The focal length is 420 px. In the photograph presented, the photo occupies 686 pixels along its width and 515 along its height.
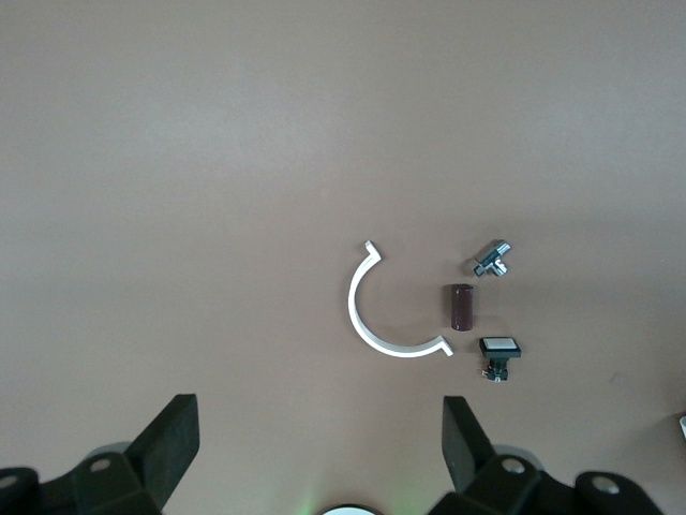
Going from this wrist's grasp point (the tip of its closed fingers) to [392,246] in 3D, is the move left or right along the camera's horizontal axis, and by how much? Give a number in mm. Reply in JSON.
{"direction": "right", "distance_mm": 76}

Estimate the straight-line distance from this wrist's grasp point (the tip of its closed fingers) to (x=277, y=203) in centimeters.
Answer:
45.2

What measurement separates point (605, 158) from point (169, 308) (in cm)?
64.8

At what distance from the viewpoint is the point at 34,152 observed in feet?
1.946

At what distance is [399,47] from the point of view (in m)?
0.528

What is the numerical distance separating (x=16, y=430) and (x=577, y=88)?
1009mm

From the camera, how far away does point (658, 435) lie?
2.026 ft

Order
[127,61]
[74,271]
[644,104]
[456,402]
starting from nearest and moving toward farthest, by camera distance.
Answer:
[456,402], [644,104], [127,61], [74,271]

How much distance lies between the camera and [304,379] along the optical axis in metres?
0.641

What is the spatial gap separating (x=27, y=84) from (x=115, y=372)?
1.444 ft

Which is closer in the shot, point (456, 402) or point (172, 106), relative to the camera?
point (456, 402)

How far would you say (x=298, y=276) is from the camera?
1.986 feet

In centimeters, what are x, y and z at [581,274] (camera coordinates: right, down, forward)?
(32.7, 1.7, 57.4)

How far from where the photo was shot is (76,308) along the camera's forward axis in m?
0.643

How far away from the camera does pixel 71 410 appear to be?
685 millimetres

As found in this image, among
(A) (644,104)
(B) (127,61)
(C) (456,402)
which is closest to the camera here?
(C) (456,402)

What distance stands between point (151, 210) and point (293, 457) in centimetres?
44.5

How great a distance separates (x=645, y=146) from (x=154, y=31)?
2.162 ft

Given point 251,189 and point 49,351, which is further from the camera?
point 49,351

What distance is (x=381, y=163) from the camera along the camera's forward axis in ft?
1.843

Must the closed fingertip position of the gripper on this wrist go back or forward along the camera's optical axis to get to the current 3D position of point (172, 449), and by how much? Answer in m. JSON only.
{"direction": "back", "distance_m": 0.036}

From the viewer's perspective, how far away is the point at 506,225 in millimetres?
567

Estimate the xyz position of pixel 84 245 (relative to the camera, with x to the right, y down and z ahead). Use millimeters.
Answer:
(-394, -25, 619)

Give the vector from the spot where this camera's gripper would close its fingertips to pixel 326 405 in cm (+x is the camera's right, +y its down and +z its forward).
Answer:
(-2.1, 16.1, 48.4)

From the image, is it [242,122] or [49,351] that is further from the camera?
[49,351]

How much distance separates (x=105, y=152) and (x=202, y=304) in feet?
0.835

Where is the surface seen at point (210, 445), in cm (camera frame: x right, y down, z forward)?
(-22.4, 30.2, 68.0)
